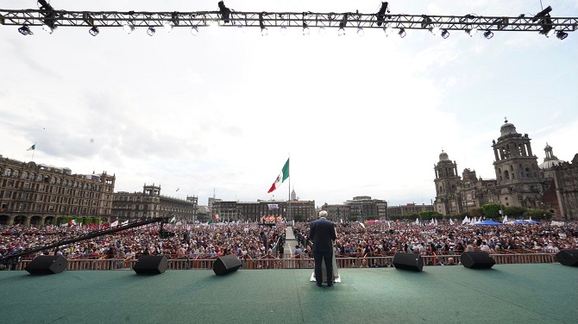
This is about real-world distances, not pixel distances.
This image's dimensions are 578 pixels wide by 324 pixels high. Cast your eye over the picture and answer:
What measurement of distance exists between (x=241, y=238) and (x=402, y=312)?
2273cm

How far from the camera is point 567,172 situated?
2382 inches

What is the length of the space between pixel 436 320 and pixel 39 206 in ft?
306

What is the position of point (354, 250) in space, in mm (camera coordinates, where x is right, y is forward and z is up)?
(4149, 15516, -5632)

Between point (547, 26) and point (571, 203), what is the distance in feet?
246

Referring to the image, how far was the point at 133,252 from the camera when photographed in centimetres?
1638

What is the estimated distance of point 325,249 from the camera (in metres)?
5.43

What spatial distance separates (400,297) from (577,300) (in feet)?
10.5

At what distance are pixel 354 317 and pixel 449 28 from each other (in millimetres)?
13342

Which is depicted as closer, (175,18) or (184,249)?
(175,18)

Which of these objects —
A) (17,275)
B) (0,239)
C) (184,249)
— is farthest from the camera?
(0,239)

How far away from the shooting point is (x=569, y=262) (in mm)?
7656

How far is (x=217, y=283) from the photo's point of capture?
5988mm

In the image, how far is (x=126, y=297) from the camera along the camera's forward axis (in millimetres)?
4891

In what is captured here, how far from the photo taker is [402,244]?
17.3m

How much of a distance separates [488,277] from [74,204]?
101453 mm

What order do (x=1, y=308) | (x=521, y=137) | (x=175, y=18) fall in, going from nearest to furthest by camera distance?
(x=1, y=308)
(x=175, y=18)
(x=521, y=137)

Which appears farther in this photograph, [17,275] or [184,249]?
[184,249]

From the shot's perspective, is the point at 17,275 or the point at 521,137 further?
the point at 521,137

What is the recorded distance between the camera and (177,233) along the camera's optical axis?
3416cm

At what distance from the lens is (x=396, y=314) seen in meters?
3.92

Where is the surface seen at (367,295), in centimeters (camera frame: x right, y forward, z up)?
(158, 492, -269)

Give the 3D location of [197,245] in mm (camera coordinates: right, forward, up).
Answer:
(-7650, 20281, -6931)
